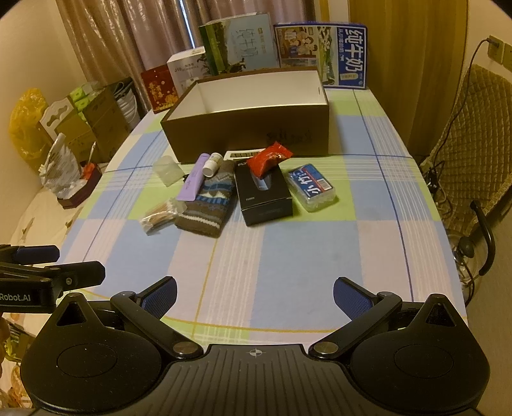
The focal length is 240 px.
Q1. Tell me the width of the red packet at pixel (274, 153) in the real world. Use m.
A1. Looks like 0.033 meters.

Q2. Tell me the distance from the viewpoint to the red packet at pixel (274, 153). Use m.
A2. It's 0.386 meters away.

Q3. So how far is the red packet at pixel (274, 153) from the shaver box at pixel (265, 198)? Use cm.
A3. Close to 8.3 centimeters.

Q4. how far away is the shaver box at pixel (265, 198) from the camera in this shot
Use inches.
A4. Estimated at 14.3 inches.

